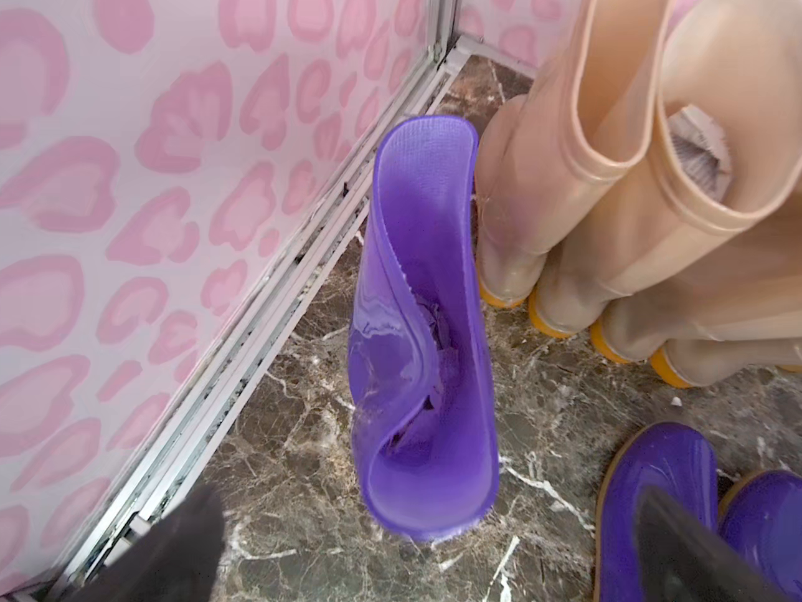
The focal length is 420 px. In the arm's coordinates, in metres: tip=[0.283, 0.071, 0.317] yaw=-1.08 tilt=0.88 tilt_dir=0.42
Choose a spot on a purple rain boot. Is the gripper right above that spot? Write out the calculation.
Purple rain boot: pixel (420, 377)
Where the gripper would land: (415, 494)
Gap right in the image ≈ 0.002 m
Gap up in the image ≈ 0.034 m
Image right, in the arm's axes = (cos(yaw), sin(yaw)) = (cos(-1.08), sin(-1.08)) = (0.471, -0.882)
Image up, in the arm's axes = (-sin(yaw), cos(yaw)) = (0.882, 0.471)
Move = gap right × image right + gap up × image up = 0.002 × (0.471, -0.882) + 0.034 × (0.882, 0.471) = (0.031, 0.014) m
Target = tip + move = (0.283, 0.071) + (0.031, 0.014) = (0.314, 0.085) m
Length of the move = √(0.031² + 0.014²) = 0.034 m
Lined up (within 0.02 m)? 0.034 ≥ 0.02, so no
